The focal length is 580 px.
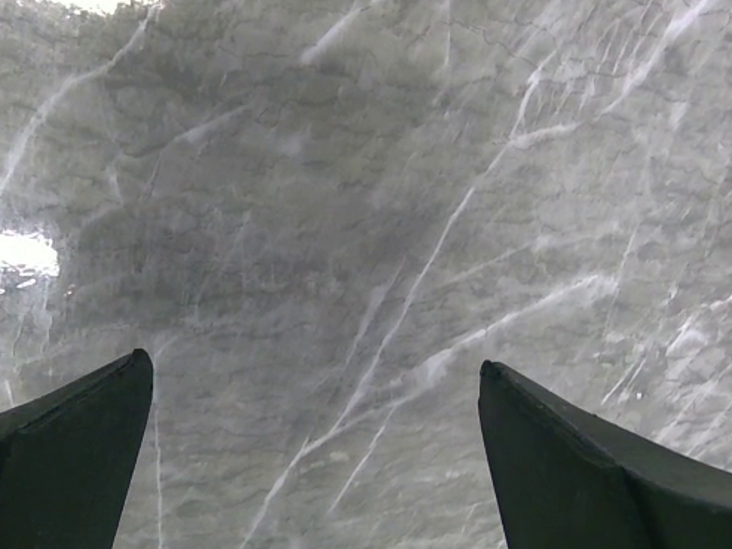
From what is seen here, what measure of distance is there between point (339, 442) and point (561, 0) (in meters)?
0.187

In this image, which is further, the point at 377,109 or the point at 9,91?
the point at 377,109

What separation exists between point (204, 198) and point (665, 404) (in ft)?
0.836

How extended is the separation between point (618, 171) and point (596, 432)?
0.173 meters

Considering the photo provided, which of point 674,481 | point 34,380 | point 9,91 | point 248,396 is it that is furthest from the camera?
point 248,396

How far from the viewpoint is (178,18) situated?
169mm

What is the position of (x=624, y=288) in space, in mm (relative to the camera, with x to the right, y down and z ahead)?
(116, 7, 266)

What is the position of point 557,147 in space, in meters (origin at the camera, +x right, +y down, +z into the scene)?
(0.073, -0.048, 0.228)

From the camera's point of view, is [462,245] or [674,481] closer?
[674,481]

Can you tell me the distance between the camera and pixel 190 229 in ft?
0.626

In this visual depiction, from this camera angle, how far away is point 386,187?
0.689ft

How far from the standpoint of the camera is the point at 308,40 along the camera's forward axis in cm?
18.4

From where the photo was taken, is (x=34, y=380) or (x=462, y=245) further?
(x=462, y=245)

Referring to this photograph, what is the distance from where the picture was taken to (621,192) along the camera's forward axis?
0.246 meters

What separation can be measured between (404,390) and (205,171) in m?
0.121

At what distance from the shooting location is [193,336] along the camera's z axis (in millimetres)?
203

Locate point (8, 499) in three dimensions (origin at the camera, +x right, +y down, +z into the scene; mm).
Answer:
(-53, 33, 82)

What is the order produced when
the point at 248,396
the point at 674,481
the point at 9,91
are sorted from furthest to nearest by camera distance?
the point at 248,396 > the point at 9,91 > the point at 674,481

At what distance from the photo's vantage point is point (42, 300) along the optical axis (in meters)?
0.182

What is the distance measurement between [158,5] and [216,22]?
1.7 cm

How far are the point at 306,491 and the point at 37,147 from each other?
16.8cm

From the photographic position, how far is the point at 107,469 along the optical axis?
0.386ft

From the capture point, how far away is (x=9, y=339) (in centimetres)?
18.2
